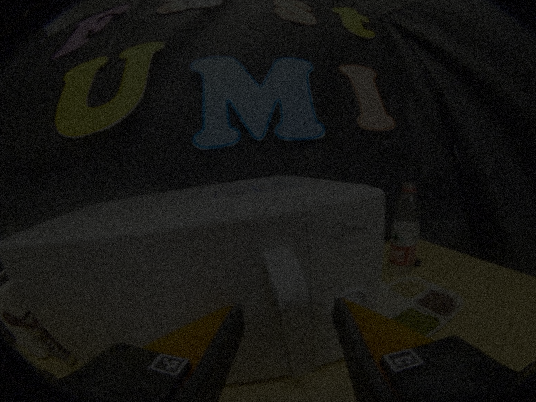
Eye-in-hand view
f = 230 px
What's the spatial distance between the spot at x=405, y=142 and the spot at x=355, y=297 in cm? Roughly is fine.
roughly 74 centimeters

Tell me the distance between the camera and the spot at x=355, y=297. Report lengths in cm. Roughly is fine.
roughly 18 centimeters

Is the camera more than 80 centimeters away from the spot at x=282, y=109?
no

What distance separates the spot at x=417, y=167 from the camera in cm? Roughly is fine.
roughly 68 centimeters

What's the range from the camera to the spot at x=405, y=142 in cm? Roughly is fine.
roughly 68 centimeters

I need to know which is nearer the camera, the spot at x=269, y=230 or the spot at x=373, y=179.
the spot at x=269, y=230

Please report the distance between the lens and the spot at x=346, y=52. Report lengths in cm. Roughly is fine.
roughly 64 centimeters

